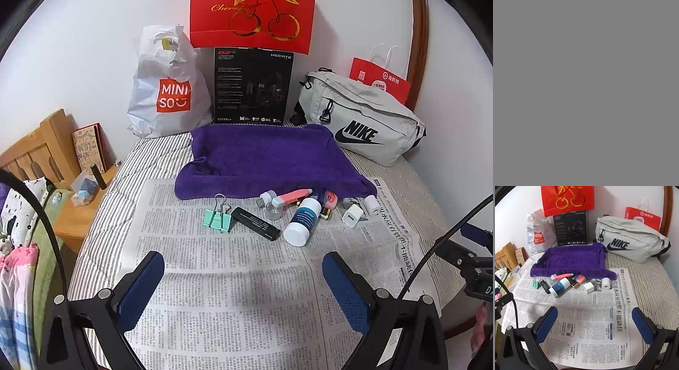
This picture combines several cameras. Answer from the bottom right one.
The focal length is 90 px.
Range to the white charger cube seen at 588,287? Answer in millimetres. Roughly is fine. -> It's 281 millimeters away.
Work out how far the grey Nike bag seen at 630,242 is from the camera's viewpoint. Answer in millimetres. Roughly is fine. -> Approximately 352 millimeters.
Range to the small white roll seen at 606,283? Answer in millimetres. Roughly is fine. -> Around 283 millimeters.
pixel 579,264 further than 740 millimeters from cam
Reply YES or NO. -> NO
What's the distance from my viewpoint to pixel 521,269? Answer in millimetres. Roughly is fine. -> It's 452 millimeters away.
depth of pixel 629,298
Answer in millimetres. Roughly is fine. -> About 259 millimeters.
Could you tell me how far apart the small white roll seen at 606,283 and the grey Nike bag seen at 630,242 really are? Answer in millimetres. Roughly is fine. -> Around 242 millimeters, point to point.
